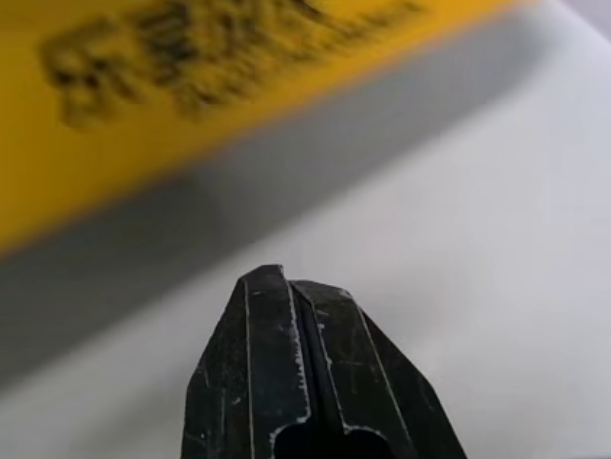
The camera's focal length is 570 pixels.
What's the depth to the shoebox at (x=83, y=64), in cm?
8.4 cm
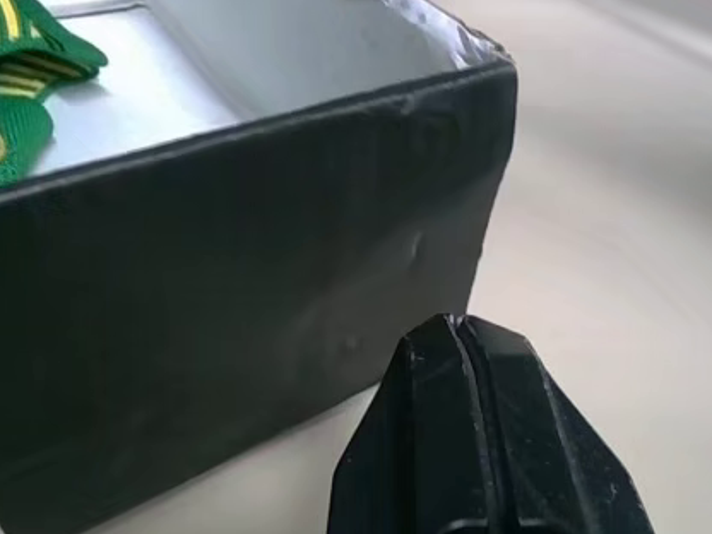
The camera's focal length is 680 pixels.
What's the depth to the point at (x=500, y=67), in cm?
10.0 cm
